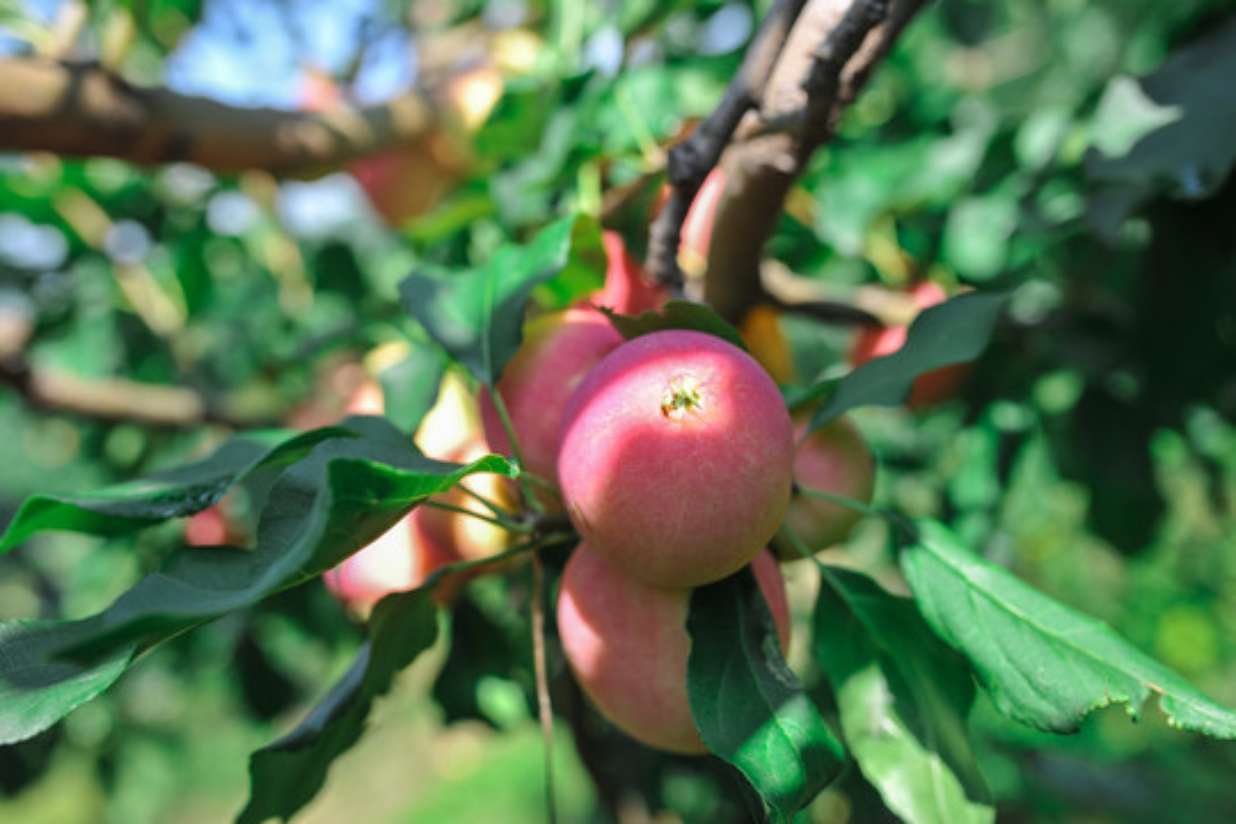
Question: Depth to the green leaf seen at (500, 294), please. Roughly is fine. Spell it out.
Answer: thirty centimetres

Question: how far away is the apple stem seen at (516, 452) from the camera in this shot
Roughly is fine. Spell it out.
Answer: twenty-nine centimetres

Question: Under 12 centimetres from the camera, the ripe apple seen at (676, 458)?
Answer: no

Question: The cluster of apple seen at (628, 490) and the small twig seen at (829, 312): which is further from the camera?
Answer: the small twig

